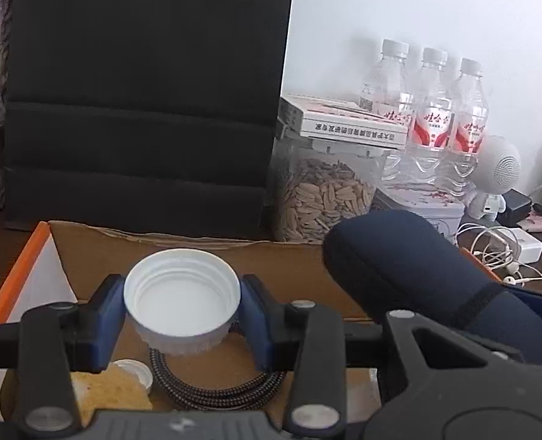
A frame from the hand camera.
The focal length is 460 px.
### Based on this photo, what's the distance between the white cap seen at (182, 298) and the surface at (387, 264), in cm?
~8.0 cm

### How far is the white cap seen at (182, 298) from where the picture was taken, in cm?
The camera is 13.6 cm from the white cap seen at (182, 298).

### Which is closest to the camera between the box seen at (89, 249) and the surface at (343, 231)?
The surface at (343, 231) is closest.

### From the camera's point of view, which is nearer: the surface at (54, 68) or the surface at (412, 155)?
It looks like the surface at (54, 68) is nearer.

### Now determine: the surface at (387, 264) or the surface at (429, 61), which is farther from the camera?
The surface at (429, 61) is the more distant one.

